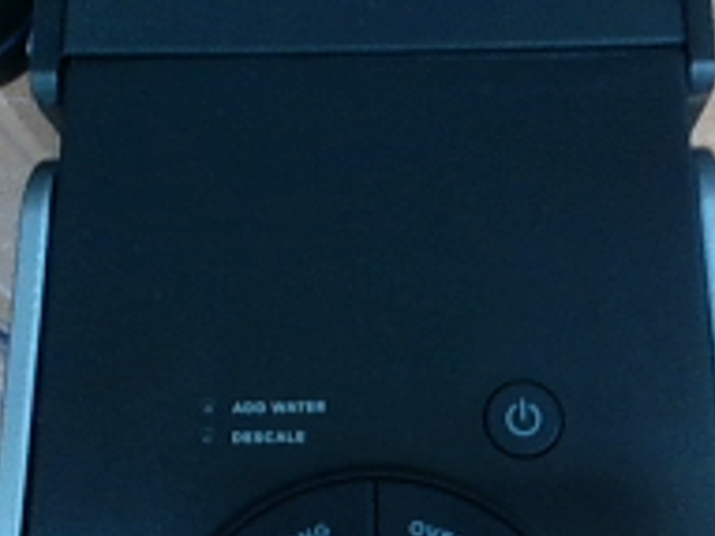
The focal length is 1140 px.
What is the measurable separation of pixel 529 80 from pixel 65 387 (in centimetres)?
9.3

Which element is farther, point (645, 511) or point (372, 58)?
point (372, 58)

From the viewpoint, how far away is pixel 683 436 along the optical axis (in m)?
0.177

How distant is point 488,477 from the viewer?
17.6 cm

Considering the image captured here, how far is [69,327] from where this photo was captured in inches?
7.42

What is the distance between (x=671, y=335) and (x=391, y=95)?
6.2 centimetres

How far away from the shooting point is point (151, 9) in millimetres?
207

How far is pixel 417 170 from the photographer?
194 millimetres

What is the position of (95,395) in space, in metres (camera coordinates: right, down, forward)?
(-0.042, 0.020, 0.185)

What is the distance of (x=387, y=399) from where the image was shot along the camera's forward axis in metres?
0.181

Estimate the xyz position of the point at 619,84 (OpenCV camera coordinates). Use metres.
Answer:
(0.045, -0.031, 0.197)

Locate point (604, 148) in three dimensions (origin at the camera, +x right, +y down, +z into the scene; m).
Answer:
(0.042, -0.020, 0.194)

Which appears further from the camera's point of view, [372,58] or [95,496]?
[372,58]

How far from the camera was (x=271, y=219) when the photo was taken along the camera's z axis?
19.3cm

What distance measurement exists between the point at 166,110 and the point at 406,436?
0.232 ft

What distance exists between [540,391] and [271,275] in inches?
1.89

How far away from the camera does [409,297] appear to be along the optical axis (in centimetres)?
18.7

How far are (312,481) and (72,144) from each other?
0.236 ft

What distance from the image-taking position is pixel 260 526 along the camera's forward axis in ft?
0.574

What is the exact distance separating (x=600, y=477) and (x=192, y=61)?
99 mm
